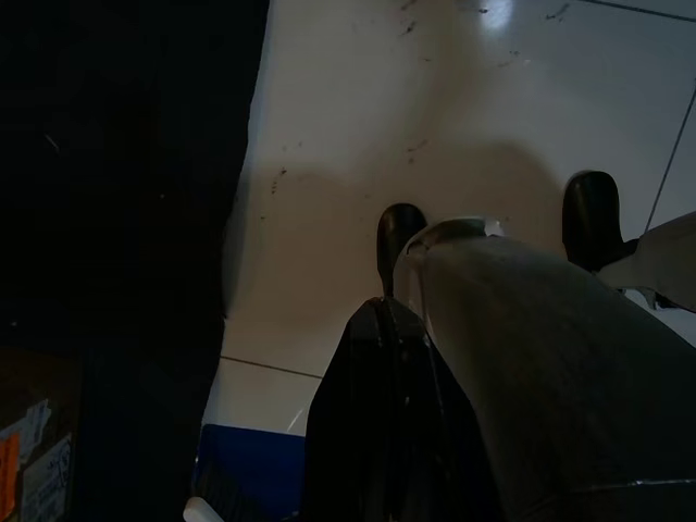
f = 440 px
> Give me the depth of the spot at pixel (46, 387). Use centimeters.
~52.3 cm
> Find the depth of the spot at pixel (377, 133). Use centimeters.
~56.9 cm
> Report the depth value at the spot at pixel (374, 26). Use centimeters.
~54.1 cm
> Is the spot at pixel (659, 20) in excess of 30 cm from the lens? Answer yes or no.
yes
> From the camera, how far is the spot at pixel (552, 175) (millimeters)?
~581 mm
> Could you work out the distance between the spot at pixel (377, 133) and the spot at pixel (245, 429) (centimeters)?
~45.6 cm
